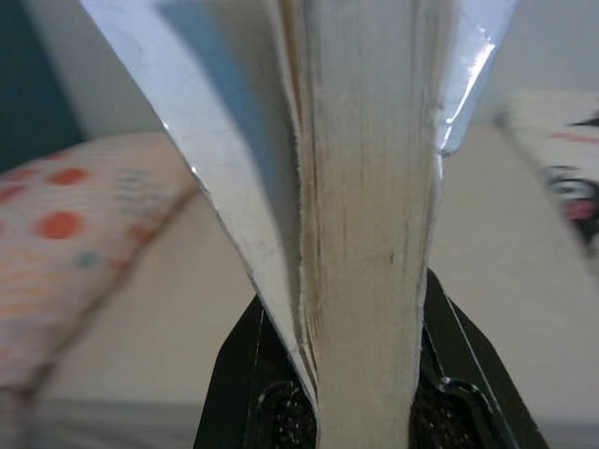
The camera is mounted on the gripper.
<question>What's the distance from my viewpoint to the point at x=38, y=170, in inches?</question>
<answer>Approximately 27.9 in</answer>
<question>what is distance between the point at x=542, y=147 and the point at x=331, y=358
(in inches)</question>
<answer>Approximately 39.4 in</answer>
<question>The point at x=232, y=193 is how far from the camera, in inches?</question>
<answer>Approximately 2.4 in</answer>
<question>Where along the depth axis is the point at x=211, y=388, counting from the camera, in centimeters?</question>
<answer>Approximately 6.2 cm</answer>
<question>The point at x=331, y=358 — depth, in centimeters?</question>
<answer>Approximately 6.2 cm</answer>
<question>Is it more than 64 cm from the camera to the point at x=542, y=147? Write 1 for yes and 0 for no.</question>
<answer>1</answer>
